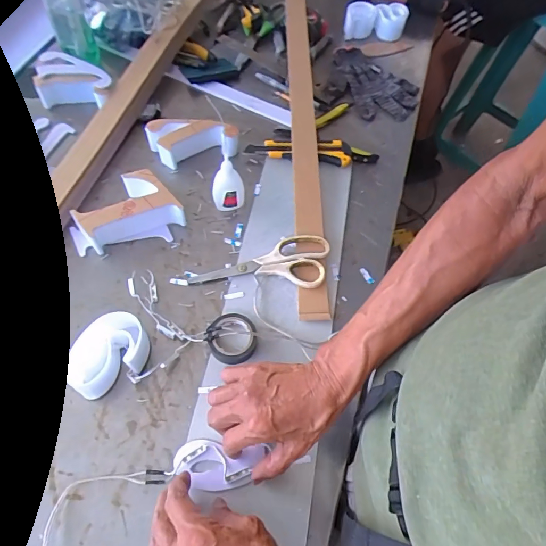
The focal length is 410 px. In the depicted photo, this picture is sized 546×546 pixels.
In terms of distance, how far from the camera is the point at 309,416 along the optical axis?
372 millimetres

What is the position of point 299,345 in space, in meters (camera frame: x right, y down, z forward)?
(0.031, 0.087, 0.491)

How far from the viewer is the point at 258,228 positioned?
0.586 m

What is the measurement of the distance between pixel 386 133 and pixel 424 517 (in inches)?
24.42

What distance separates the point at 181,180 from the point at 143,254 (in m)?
0.139

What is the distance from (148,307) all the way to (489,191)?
39.6cm

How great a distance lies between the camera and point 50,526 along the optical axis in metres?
0.395

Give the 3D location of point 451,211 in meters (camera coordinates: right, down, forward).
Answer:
(0.155, -0.054, 0.357)

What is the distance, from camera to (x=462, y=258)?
0.353 metres

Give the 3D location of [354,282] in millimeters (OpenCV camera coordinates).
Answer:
(110, 13, 556)

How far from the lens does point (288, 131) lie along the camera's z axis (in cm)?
69.3

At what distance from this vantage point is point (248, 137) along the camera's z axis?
0.686 m

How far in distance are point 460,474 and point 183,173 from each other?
542 mm

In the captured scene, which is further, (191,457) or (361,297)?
(361,297)

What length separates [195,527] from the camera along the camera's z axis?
0.319m

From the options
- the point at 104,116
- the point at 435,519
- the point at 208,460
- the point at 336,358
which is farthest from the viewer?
the point at 104,116

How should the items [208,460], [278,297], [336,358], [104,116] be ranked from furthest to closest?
[104,116]
[278,297]
[208,460]
[336,358]

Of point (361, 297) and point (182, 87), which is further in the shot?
point (182, 87)

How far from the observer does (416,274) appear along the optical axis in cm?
36.3

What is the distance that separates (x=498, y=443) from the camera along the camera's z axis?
220mm

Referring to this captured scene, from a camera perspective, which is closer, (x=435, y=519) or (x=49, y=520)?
(x=435, y=519)

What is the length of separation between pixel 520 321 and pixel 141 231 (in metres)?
0.462

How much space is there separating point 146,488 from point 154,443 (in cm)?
4.3
